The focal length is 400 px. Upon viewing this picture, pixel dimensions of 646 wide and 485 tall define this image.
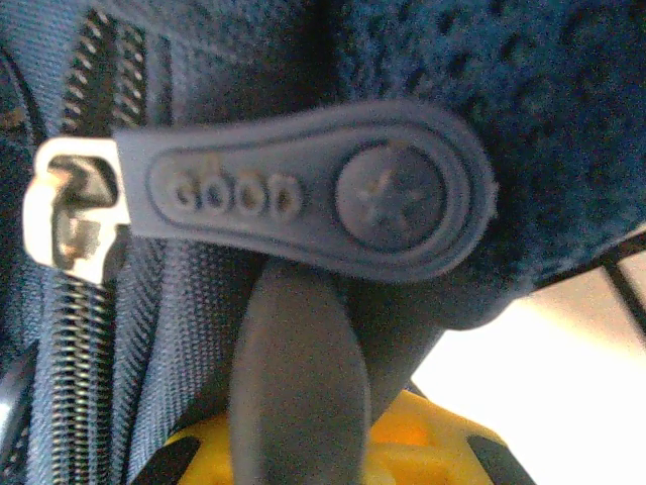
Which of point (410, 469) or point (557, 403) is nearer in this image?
point (410, 469)

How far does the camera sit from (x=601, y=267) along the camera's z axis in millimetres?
91

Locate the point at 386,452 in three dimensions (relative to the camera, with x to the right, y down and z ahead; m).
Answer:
(0.009, 0.030, 0.058)

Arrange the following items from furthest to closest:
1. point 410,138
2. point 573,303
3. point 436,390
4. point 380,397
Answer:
point 436,390 → point 573,303 → point 380,397 → point 410,138

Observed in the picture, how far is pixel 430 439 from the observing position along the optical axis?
63 millimetres

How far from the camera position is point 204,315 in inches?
2.52

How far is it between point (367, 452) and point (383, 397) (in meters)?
0.01

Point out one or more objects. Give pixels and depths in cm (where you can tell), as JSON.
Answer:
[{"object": "dark band", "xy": [294, 375]}, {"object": "navy rubber zip puller", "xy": [304, 197], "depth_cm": 5.0}]

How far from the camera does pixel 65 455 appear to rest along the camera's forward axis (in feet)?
0.26

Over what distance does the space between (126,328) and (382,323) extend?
0.04 m

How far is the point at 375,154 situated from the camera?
4.6 cm

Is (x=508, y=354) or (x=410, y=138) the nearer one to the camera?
(x=410, y=138)

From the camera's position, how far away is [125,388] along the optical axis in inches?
2.94

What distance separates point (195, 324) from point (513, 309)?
83mm

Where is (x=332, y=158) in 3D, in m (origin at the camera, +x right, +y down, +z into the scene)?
(0.001, -0.011, 0.048)

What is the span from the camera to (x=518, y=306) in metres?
0.10

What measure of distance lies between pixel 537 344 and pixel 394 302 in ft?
0.21

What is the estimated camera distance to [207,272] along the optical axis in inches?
2.44
